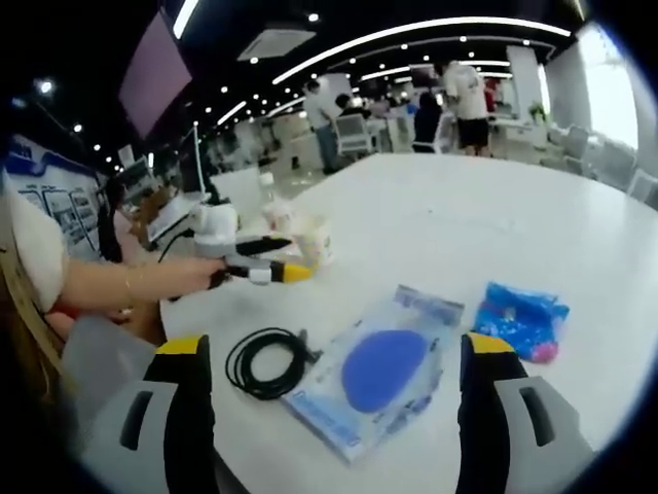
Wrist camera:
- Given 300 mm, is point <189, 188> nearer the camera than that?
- No.
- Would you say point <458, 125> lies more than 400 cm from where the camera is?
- No.
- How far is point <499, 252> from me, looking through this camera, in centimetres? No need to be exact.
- I'd say 30 cm.
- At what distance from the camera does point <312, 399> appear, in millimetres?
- Estimated at 186 mm.
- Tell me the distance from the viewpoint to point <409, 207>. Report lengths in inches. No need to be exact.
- It's roughly 20 in from the lens.
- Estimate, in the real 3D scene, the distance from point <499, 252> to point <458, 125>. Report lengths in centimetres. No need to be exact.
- 232 cm
